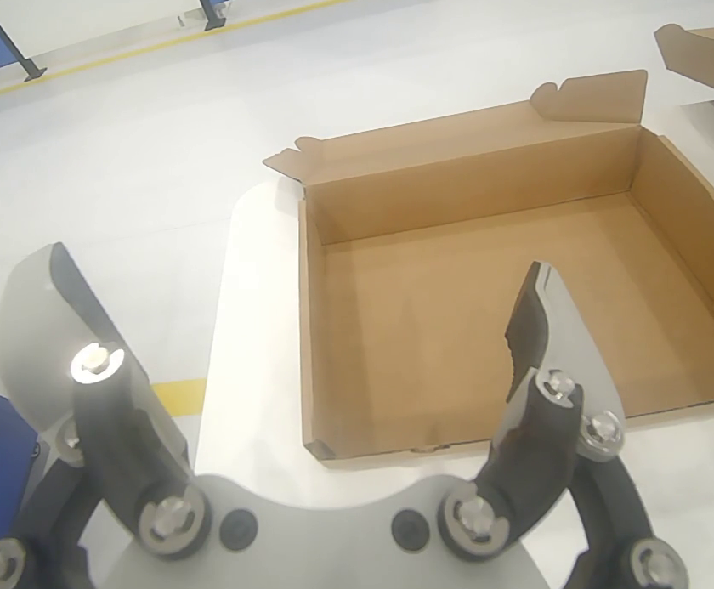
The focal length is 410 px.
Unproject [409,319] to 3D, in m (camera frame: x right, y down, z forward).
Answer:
(0.044, 0.021, 0.353)

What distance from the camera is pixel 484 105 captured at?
1.63 m

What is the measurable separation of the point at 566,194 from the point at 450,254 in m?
0.13

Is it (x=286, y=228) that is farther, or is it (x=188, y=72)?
(x=188, y=72)

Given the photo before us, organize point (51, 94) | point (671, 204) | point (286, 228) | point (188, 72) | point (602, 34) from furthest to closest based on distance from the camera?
point (51, 94)
point (188, 72)
point (602, 34)
point (286, 228)
point (671, 204)

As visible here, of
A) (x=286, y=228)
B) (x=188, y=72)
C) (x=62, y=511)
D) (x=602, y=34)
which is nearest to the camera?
(x=62, y=511)

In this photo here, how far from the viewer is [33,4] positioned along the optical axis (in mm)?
2266

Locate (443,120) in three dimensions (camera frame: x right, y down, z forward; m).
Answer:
(0.125, -0.250, 0.569)

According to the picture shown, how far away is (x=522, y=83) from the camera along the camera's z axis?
5.468 ft

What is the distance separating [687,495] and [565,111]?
15.42 inches

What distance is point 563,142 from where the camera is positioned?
1.163 feet

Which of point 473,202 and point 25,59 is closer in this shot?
point 473,202

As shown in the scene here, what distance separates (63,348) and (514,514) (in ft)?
0.30

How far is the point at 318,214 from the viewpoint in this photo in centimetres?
38.7

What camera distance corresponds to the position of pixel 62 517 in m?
0.08

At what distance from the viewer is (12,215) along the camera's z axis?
5.717 ft

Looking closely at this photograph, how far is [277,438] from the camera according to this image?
1.040ft

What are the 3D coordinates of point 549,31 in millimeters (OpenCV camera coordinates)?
(937, -1261, 1849)

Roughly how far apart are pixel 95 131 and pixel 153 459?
2.58m

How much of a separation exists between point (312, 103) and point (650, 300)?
1815mm

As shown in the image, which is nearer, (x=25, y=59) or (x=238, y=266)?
(x=238, y=266)

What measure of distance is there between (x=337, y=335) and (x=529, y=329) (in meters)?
0.26

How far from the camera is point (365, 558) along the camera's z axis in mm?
63
